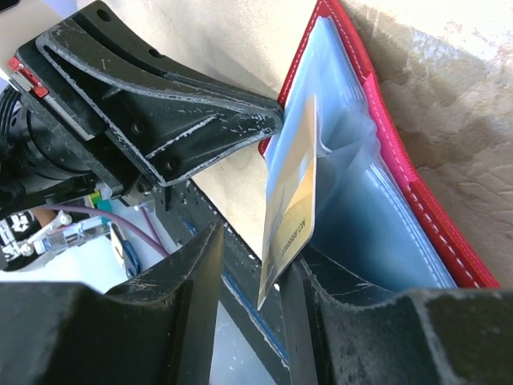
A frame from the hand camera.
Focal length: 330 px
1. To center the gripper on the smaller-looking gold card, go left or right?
right
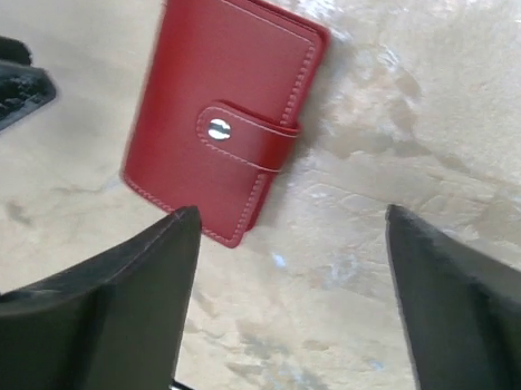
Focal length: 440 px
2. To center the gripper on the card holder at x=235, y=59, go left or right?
left
